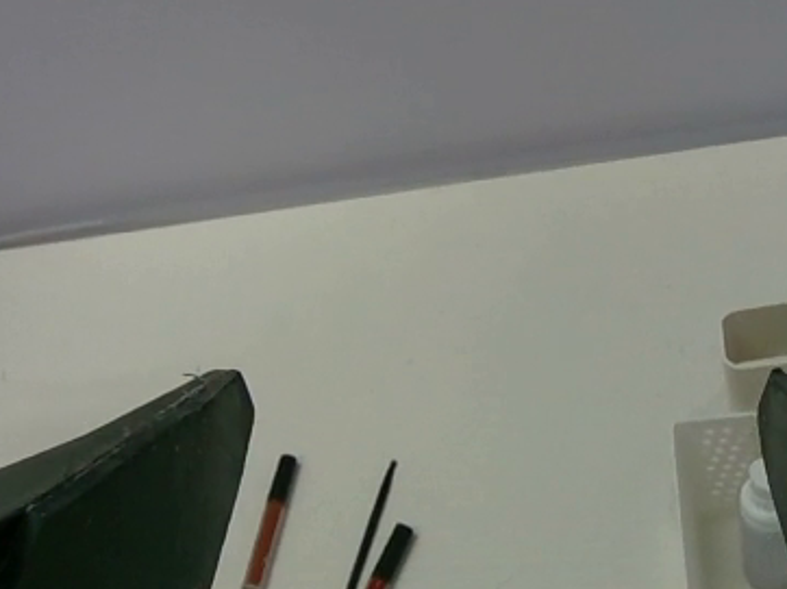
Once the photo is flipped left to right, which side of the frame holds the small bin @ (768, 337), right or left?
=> left
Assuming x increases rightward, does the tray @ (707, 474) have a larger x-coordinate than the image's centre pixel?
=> yes
